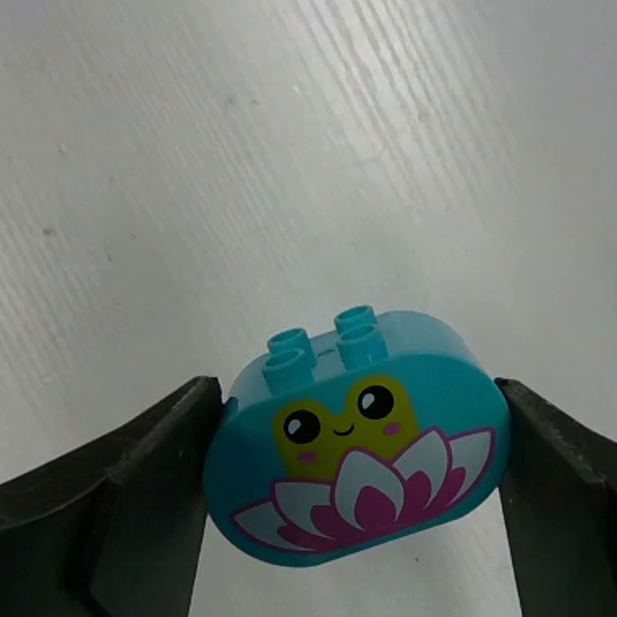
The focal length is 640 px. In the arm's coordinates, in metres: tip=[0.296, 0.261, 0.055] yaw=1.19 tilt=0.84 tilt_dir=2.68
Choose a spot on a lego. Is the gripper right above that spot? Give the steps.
Lego: at (365, 431)
Going straight down, the gripper lands at: (354, 392)
Error right in the image ≈ 0.000 m
Error up in the image ≈ -0.003 m
Image right, in the arm's axes = (cos(yaw), sin(yaw)) = (cos(1.19), sin(1.19)) = (0.372, 0.928)
Image up, in the arm's axes = (-sin(yaw), cos(yaw)) = (-0.928, 0.372)
Move = error right · image right + error up · image up = 0.000 · (0.372, 0.928) + (-0.003) · (-0.928, 0.372) = (0.003, -0.001) m
New position = tip + move = (0.296, 0.261) + (0.003, -0.001) = (0.299, 0.260) m
Length of the move = √(0.003² + (-0.001)²) = 0.003 m
Lined up (within 0.02 m)? 0.003 < 0.02, so yes
